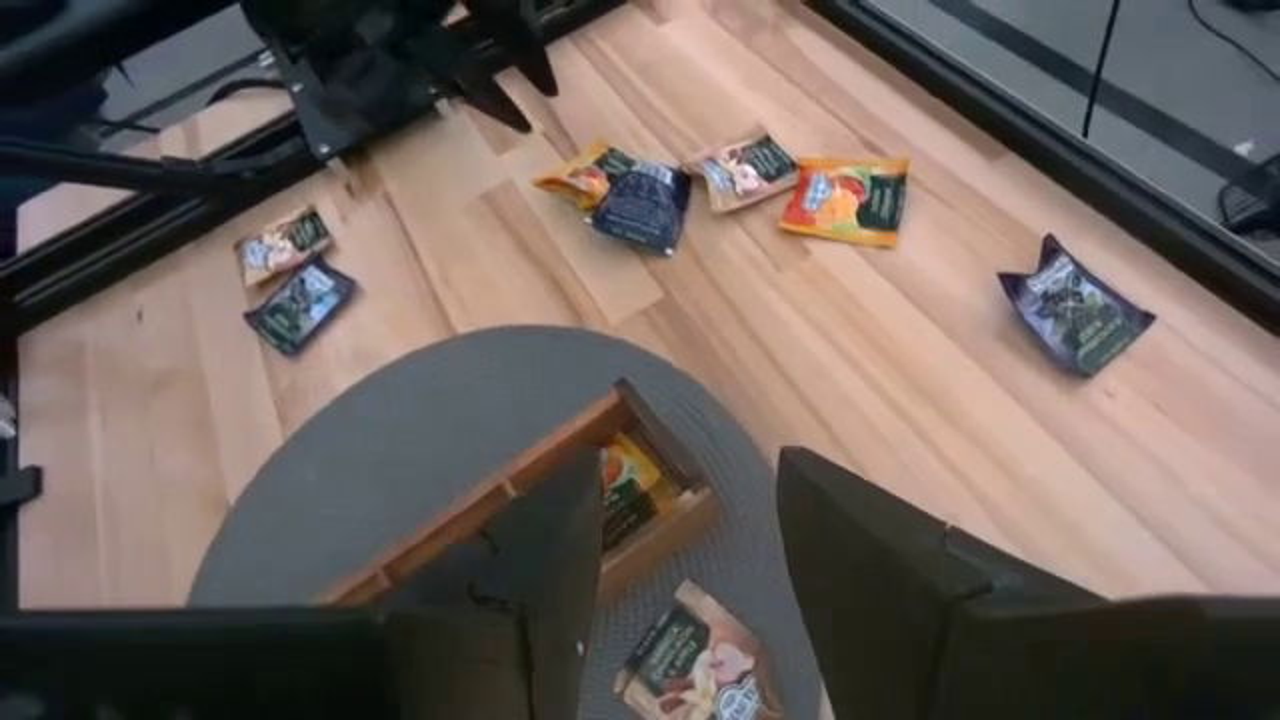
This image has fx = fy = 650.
Could you tell me the width of the orange tea bag at 851,191?
Answer: 7.1 cm
Where along the depth axis is the wooden tray, counting from the camera?
Answer: 35.3 cm
Who's farther from the camera here, the dark green tea bag at 1087,323 or the orange tea bag at 851,191?
Answer: the orange tea bag
